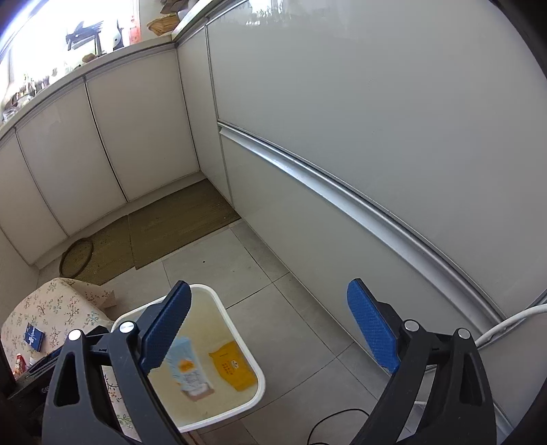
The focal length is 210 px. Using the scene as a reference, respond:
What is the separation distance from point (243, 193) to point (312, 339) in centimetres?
45.5

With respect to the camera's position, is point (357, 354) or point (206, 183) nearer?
point (357, 354)

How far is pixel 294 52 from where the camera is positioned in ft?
0.692

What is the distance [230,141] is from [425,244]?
0.498 metres

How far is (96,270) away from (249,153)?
824 mm

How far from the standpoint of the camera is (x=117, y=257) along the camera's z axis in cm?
73.1

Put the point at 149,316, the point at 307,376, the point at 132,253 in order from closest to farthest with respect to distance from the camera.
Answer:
the point at 149,316, the point at 307,376, the point at 132,253

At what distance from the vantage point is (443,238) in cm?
16.0

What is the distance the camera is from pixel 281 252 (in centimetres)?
55.4

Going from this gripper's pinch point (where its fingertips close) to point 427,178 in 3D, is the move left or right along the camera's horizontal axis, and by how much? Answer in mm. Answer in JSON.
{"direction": "right", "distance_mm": 151}

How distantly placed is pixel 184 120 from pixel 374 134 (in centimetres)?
87.7

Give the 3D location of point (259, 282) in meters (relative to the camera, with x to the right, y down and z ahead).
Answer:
(-0.029, 0.174, 0.644)

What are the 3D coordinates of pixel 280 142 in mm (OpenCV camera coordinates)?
(19, -144, 343)

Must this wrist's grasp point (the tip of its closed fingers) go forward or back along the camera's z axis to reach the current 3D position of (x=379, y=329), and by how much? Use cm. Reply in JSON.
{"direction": "back", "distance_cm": 5.8}

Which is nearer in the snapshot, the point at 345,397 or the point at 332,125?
the point at 332,125

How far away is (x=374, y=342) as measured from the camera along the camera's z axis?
0.242 ft

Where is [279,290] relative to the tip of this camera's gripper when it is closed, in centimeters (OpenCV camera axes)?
(3.0, 15.6, 49.0)

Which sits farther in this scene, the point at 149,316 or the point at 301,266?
the point at 301,266

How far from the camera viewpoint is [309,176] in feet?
1.056

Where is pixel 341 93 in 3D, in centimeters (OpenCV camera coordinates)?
(8.2, -15.2, 19.6)

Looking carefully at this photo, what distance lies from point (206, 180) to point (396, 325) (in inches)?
44.23

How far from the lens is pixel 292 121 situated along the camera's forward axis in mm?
293

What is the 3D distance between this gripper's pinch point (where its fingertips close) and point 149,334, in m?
0.081

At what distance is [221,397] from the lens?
34.7 centimetres

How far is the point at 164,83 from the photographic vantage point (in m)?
0.648

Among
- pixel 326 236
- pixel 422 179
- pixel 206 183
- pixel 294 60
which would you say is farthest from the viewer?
pixel 206 183

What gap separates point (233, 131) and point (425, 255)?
0.474 metres
